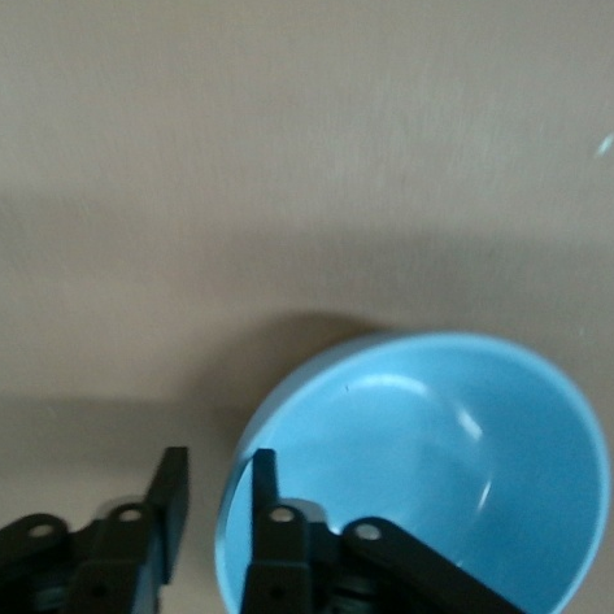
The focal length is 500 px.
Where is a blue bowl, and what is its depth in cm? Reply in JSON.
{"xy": [457, 438], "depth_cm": 19.9}
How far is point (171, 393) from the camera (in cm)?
19.3
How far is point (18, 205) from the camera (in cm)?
17.0
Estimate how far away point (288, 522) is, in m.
0.116
